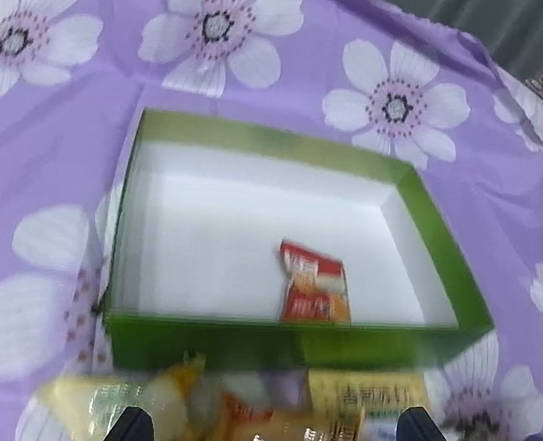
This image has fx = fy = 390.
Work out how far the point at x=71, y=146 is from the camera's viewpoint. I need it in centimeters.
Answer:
34.0cm.
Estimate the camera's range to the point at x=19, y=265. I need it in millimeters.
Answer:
239mm.
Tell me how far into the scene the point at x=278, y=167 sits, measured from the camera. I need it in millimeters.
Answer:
370mm.
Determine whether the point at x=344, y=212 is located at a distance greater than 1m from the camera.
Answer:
No.
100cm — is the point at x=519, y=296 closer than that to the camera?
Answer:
Yes.
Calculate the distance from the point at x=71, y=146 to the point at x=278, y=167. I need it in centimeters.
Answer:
20.4cm.
